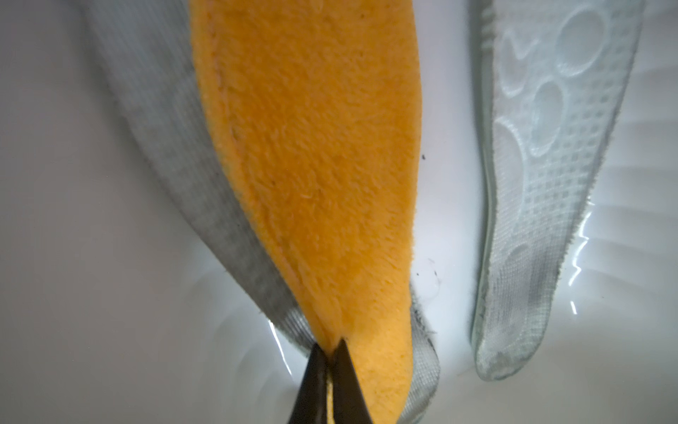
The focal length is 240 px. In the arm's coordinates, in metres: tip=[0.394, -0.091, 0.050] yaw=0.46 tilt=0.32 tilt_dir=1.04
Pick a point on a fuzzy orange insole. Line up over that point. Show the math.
Fuzzy orange insole: pixel (307, 69)
Spot straight below the gripper: (320, 313)
Offset right in the image ≈ -0.007 m
Offset up in the image ≈ 0.095 m
Image right, in the arm's axes = (cos(yaw), sin(yaw)) = (cos(0.46), sin(0.46)) = (0.896, 0.444)
Image up, in the arm's axes = (-sin(yaw), cos(yaw)) = (-0.444, 0.896)
Move = offset right × image right + offset up × image up = -0.007 × (0.896, 0.444) + 0.095 × (-0.444, 0.896) = (-0.048, 0.082) m
New position = tip + move = (0.394, -0.091) + (-0.048, 0.082) = (0.346, -0.009) m
Length of the move = √((-0.048)² + 0.082²) = 0.095 m
Lined up before moving (within 0.02 m)? 0.095 ≥ 0.02, so no
